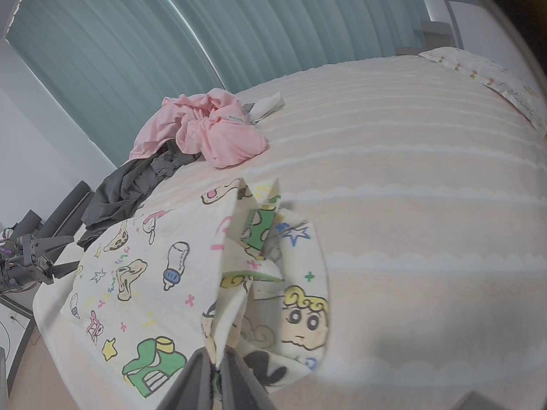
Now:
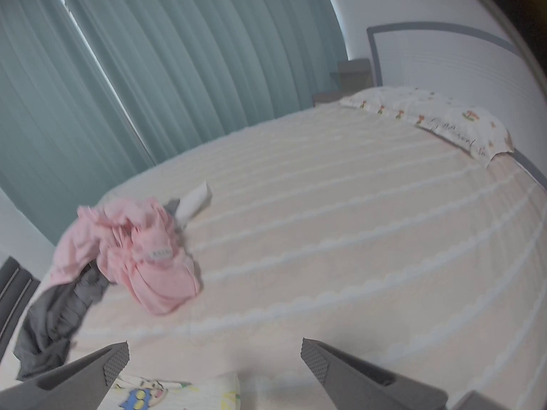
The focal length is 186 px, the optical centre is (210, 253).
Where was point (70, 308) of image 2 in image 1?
[144, 177]
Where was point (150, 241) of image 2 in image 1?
[227, 111]
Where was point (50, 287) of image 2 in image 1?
[129, 161]
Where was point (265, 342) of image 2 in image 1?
[320, 170]
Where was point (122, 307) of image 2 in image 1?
[191, 173]
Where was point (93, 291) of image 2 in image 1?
[167, 165]
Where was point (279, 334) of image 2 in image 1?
[334, 165]
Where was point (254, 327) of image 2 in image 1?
[312, 162]
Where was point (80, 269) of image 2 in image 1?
[158, 148]
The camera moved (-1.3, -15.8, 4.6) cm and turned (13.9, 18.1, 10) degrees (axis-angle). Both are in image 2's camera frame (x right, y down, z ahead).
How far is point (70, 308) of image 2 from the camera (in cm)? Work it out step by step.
Match in image 1: (144, 177)
Lens distortion: too large to triangulate
Depth by eye ≈ 32.3 cm
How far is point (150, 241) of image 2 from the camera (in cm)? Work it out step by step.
Match in image 1: (227, 111)
Lens distortion: too large to triangulate
Depth by eye ≈ 28.6 cm
